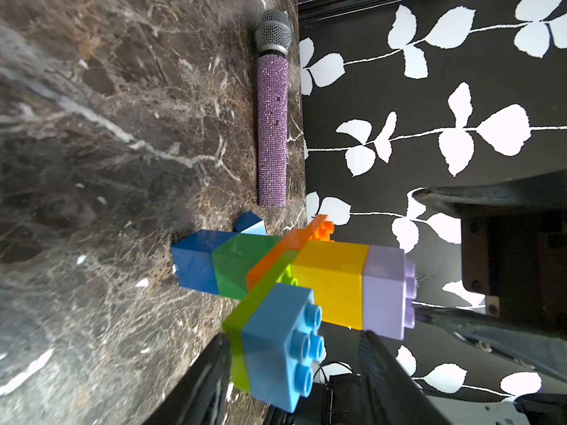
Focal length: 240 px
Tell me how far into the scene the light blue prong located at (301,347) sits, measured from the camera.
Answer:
8.7 cm
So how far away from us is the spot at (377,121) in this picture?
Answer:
61.6 cm
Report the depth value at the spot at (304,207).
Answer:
60.6 cm
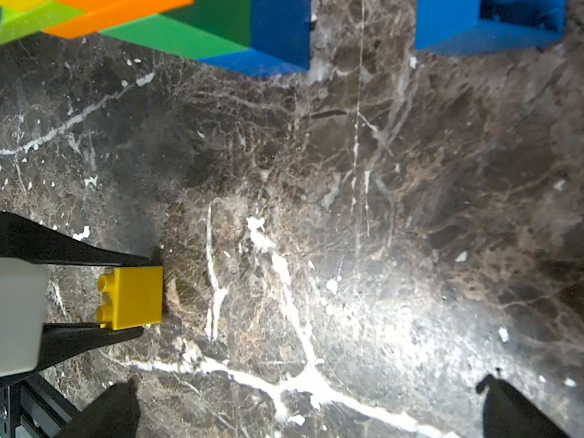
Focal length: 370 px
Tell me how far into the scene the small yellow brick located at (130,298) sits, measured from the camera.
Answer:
22.2 cm
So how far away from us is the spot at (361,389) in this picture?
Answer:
16.5 cm
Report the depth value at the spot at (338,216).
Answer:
16.1 cm
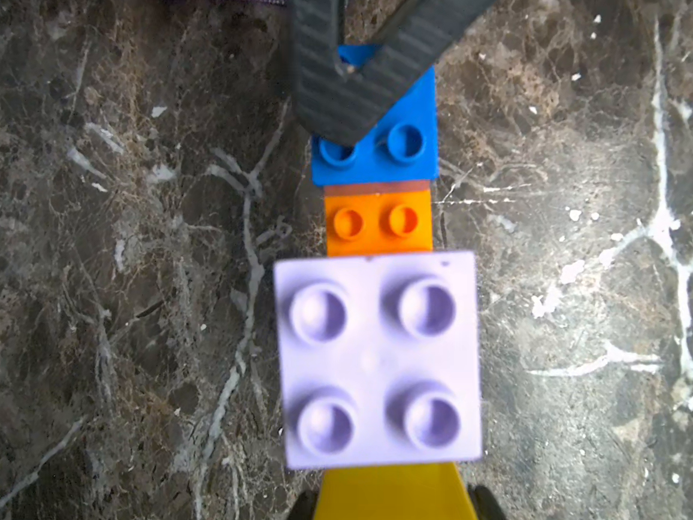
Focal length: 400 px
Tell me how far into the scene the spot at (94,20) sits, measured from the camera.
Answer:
23.3 cm
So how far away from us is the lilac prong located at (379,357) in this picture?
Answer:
6.1 cm
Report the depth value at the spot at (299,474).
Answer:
22.2 cm
